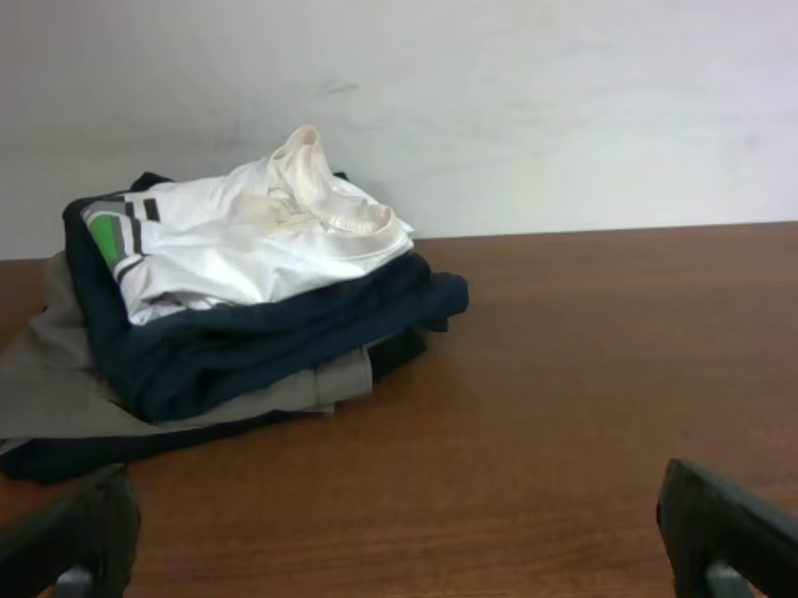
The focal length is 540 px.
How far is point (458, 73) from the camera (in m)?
0.56
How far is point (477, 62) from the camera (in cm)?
55.1
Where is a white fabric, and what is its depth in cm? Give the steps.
Location: (270, 231)
Endpoints: (114, 271), (363, 191)
Size in pixels = √((363 − 114)² + (271 − 191)²) = 262 px
Physical size ≈ 20.0 cm
Depth = focal length × physical size ÷ size in pixels = 540 × 20.0 ÷ 262 = 41.2 cm
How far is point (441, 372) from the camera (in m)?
0.41
